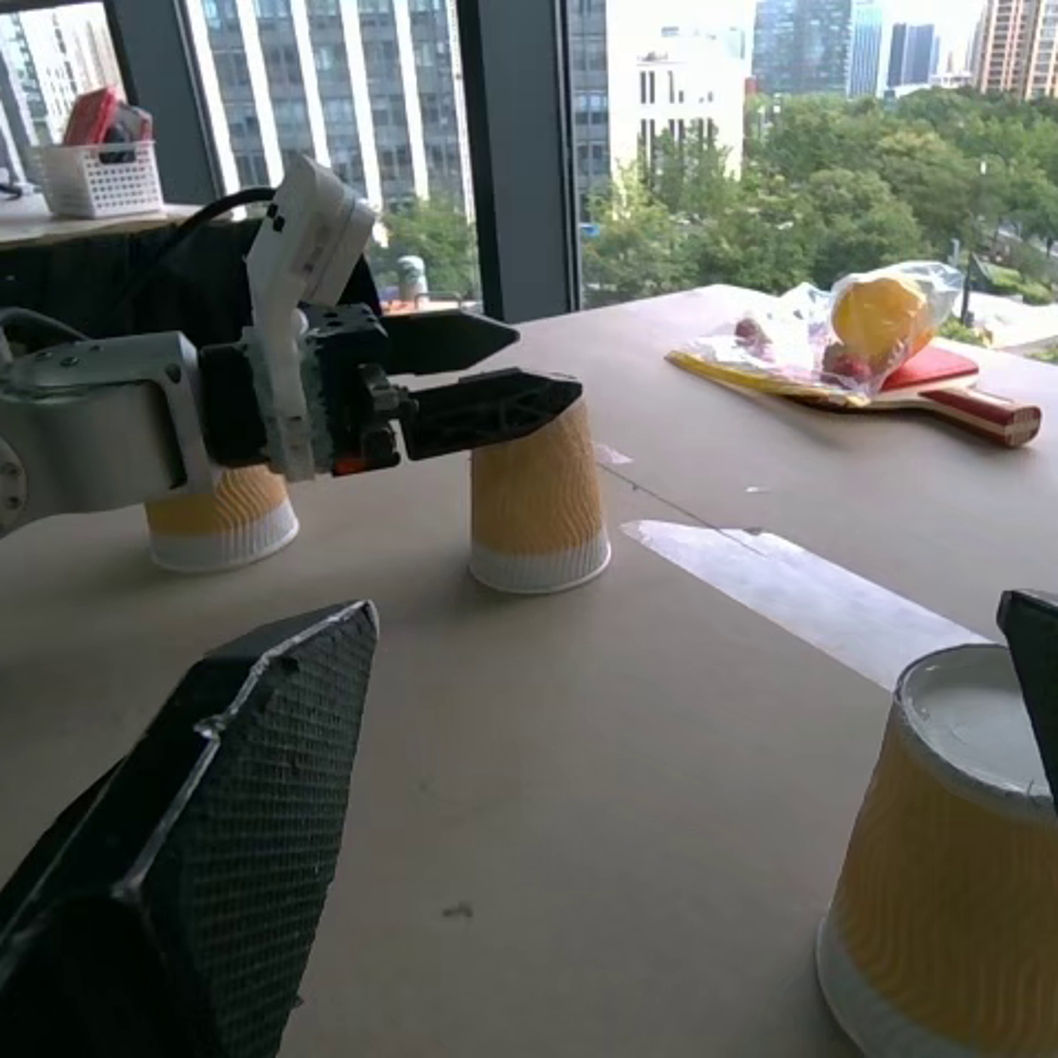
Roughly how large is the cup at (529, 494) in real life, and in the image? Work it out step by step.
Physical size ≈ 7.1 cm
Edge pixels: (520, 438), (545, 590)
Apparent size = √((545 - 520)² + (590 - 438)²) = 154 px
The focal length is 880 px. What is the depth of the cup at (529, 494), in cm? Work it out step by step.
Distance from the camera = focal length · physical size / apparent size = 880 · 7.1 / 154 = 40.6 cm
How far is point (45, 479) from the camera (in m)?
0.308
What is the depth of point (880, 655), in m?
0.343
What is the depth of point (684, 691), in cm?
33.2
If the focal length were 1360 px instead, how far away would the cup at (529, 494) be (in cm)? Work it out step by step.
Distance from the camera = focal length · physical size / apparent size = 1360 · 7.1 / 154 = 62.7 cm
